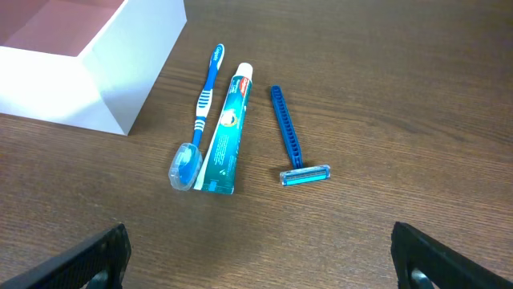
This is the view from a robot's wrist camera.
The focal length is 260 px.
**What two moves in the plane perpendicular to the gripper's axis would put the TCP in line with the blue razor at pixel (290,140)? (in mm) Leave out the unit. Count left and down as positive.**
(-33, +29)

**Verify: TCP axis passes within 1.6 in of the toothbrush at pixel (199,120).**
No

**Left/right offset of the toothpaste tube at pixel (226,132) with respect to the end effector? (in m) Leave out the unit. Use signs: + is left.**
+0.026

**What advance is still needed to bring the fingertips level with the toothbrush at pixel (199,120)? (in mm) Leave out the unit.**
167

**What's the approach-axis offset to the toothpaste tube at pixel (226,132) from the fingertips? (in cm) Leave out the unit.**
14.8

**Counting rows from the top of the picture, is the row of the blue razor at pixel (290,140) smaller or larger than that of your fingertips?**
Smaller

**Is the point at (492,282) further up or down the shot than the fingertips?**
Down

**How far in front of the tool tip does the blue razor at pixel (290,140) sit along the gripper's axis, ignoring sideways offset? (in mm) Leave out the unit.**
153

